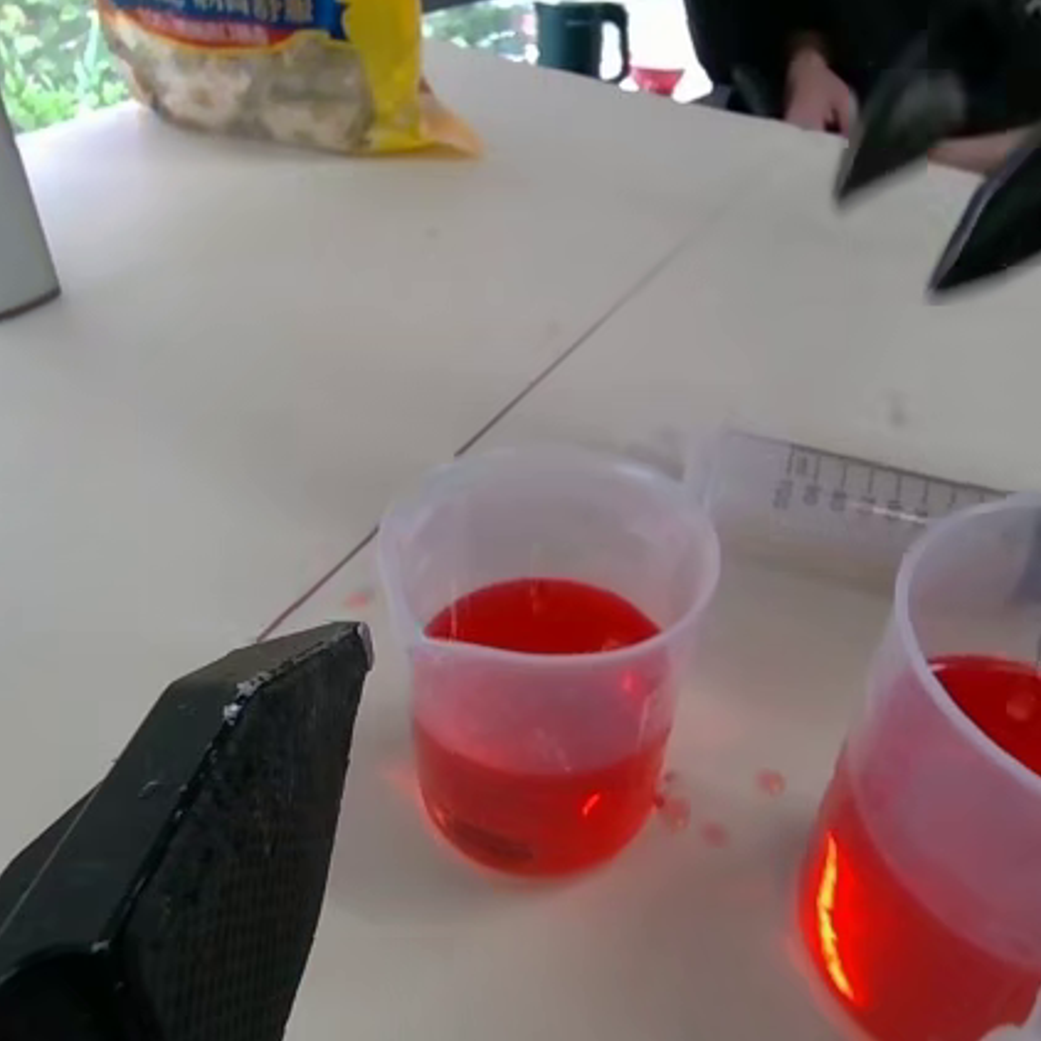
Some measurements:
- Suppose we store range-from-camera for the smaller cup located at (543, 659) and the syringe barrel located at (835, 497). Which gets the minimum of the two ranges, the syringe barrel located at (835, 497) or the smaller cup located at (543, 659)?
= the smaller cup
- If an outpainting tool extended the scene outward past the smaller cup located at (543, 659), away from the syringe barrel located at (835, 497), which border would grow, right or left?
= left
- If the smaller cup located at (543, 659) is struck on the side facing toward the syringe barrel located at (835, 497), which way does it get knocked from the camera's view, right or left?
= left
- With +z pointing forward from the camera, does the syringe barrel located at (835, 497) have the lesser z coordinate compared with the smaller cup located at (543, 659)?
= no
